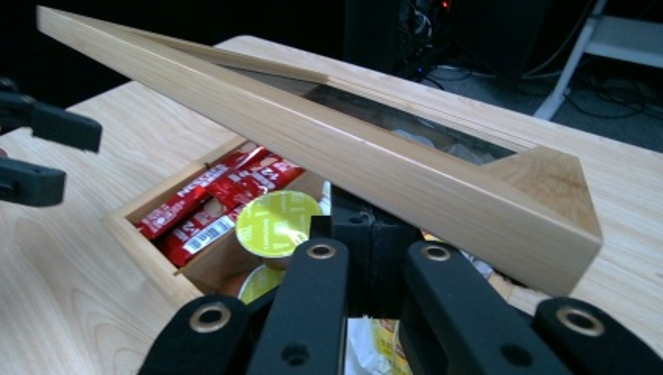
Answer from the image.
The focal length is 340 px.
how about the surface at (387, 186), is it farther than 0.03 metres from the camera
yep
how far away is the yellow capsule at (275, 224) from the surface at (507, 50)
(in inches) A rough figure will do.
About 65 inches.
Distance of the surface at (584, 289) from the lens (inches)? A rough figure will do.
10 inches from the camera.
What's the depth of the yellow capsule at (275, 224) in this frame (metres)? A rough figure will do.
Somewhere near 0.20 metres.
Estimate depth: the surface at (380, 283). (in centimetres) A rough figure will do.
It's 8 centimetres away.
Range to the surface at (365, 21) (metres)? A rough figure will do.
Somewhere near 1.53 metres.
